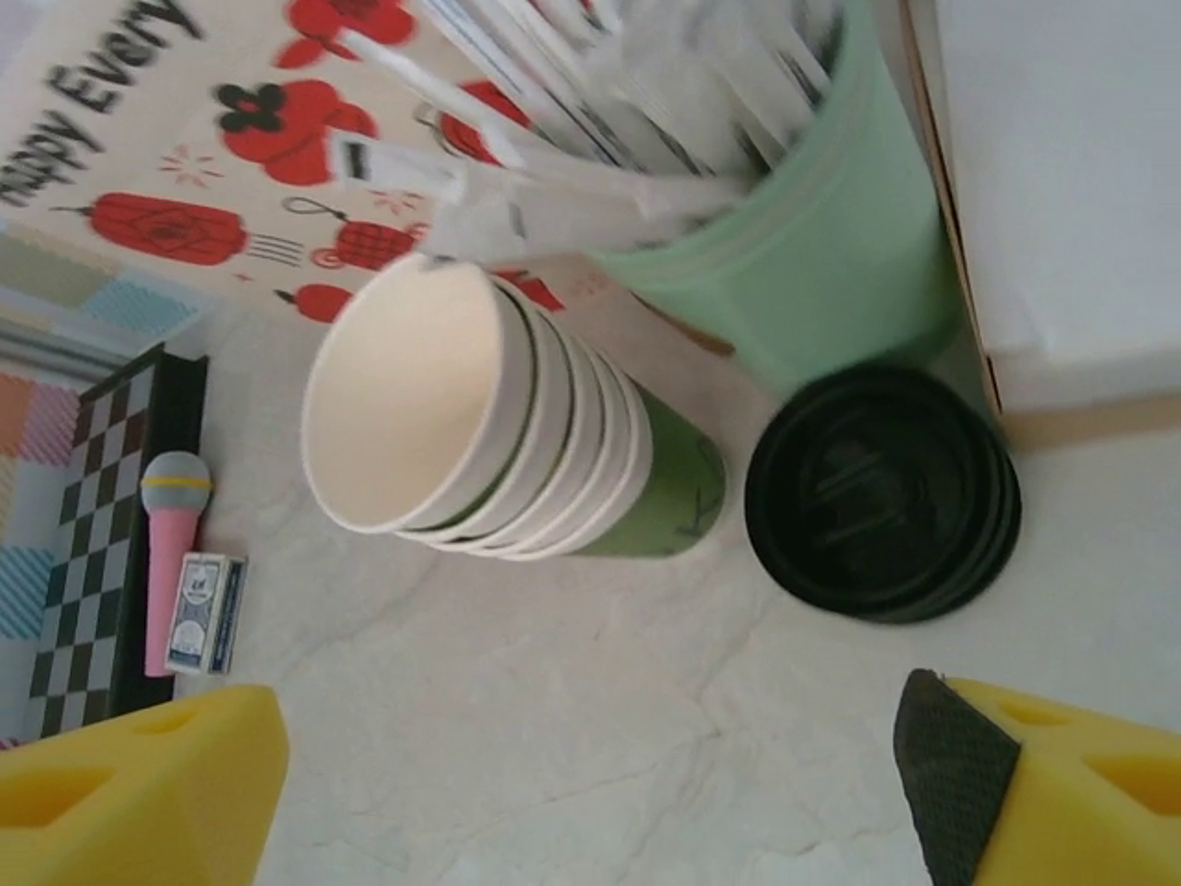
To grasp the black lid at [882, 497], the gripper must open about 3.6 inches.
